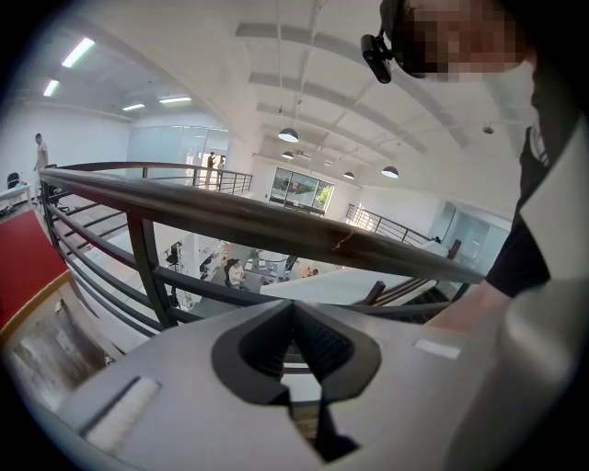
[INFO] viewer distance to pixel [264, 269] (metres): 3.78
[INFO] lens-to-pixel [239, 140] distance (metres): 3.37
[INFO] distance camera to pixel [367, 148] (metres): 3.47
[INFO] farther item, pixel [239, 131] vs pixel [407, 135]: pixel [239, 131]
